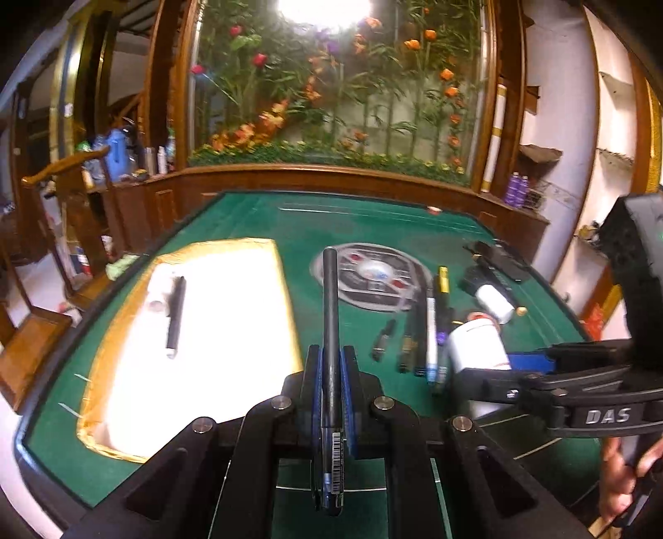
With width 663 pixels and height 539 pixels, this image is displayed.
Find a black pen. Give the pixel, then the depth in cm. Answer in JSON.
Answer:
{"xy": [330, 314], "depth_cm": 13.2}

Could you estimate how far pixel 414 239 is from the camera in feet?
1.688

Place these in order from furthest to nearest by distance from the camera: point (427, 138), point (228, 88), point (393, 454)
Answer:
1. point (427, 138)
2. point (228, 88)
3. point (393, 454)

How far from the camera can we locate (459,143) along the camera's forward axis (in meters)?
1.210

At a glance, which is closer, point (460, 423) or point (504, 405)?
point (460, 423)

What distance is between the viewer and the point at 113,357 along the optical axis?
17.9 centimetres

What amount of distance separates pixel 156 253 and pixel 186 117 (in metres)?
1.246

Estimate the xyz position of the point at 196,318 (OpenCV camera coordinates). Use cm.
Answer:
(-15.3, 3.7, 26.8)

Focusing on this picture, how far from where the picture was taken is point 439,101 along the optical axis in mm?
1075

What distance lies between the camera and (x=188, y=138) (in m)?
1.149

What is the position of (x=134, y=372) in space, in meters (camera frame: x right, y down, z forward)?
(-0.192, 0.086, 0.188)

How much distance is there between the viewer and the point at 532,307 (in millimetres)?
347

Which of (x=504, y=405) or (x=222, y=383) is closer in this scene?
(x=504, y=405)

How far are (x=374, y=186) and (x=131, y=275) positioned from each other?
1247mm

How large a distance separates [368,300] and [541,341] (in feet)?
0.934

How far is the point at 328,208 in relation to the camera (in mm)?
629

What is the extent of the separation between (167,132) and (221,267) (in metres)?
1.515

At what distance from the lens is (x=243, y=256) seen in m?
0.336
